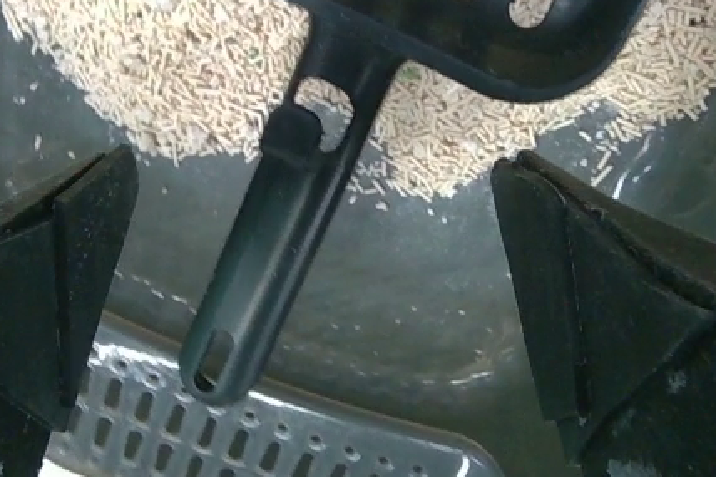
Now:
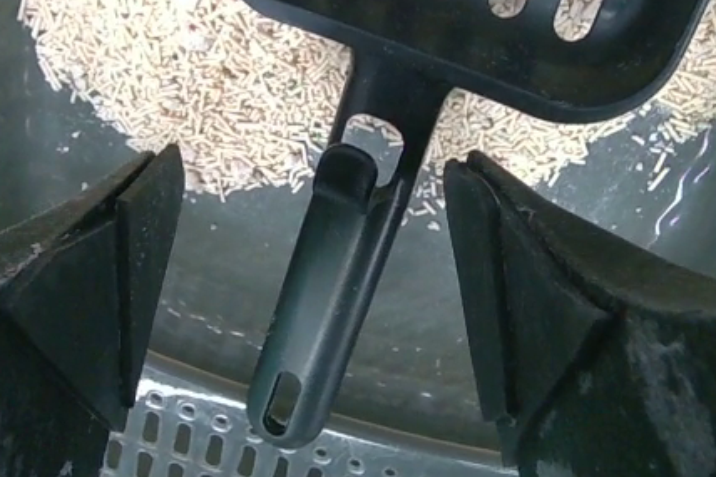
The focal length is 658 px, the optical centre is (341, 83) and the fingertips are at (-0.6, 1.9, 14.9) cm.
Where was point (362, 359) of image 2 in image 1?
[300, 333]
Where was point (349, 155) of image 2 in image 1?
[297, 115]
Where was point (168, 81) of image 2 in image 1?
[130, 39]
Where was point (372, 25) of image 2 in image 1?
out of view
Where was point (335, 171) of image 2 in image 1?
[282, 130]
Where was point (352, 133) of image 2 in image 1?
[303, 95]
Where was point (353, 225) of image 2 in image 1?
[296, 186]
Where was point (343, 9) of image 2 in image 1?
out of view
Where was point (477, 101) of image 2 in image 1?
[432, 83]
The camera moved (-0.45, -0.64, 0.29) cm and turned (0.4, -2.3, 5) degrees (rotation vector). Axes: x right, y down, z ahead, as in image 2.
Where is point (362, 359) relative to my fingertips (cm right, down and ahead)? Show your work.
In image 1: (300, 333)
Lens distortion: small
With the camera's turn undone = (300, 333) rotated by (-0.4, 2.3, -5) degrees = (349, 339)
Parallax in y = 339 - 359 = -20 px
Pixels from centre = 339 - 83 = 256 px
Depth = (focal length * move down - pixels from centre * move ahead) / parallax = (658 * (-0.64) - 256 * 0.29) / (-20) = (-421.12 - 74.24) / (-20) = -495.36 / (-20) = 24.8 cm
Right of the camera = (x - centre x) * depth / focal length = (362 - 341) * 24.8 / 658 = 0.8 cm
Down from the camera = (y - centre y) * depth / focal length = (359 - 83) * 24.8 / 658 = 10.4 cm
From the fingertips = (right, down, depth) - fingertips = (0.8, 10.4, 24.8) - (-0.6, 1.9, 14.9) = (1.4, 8.5, 9.9) cm
Would closing now pinch that exact spot? no
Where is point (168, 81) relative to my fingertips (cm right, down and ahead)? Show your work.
In image 1: (130, 39)
Lens distortion: small
With the camera's turn undone = (130, 39) rotated by (-0.4, 2.3, -5) degrees = (156, 61)
Parallax in y = 61 - 81 = -20 px
Pixels from centre = 61 - 83 = -22 px
Depth = (focal length * move down - pixels from centre * move ahead) / parallax = (658 * (-0.64) - (-22) * 0.29) / (-20) = (-421.12 - (-6.38)) / (-20) = -414.74 / (-20) = 20.7 cm
Right of the camera = (x - centre x) * depth / focal length = (168 - 341) * 20.7 / 658 = -5.4 cm
Down from the camera = (y - centre y) * depth / focal length = (81 - 83) * 20.7 / 658 = -0.1 cm
From the fingertips = (right, down, depth) - fingertips = (-5.4, -0.1, 20.7) - (-0.6, 1.9, 14.9) = (-4.8, -2.0, 5.8) cm
Would closing now pinch that exact spot? no
